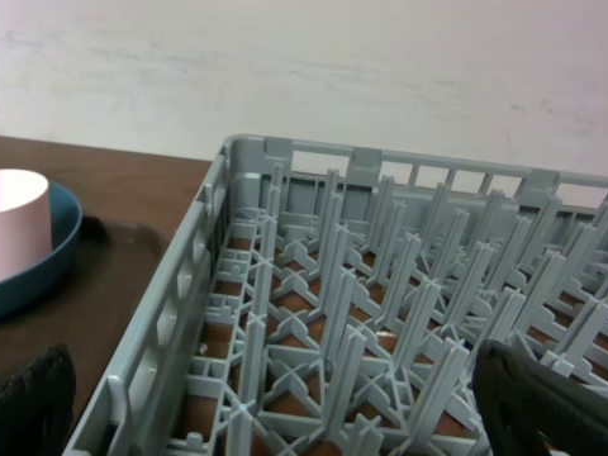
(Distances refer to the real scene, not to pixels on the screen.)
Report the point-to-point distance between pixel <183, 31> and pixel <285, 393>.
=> 464mm.
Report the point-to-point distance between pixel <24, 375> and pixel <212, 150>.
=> 553mm.
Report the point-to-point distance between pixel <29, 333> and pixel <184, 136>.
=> 372mm.
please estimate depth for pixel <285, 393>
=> 273mm.
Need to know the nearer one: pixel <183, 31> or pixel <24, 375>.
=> Pixel <24, 375>.
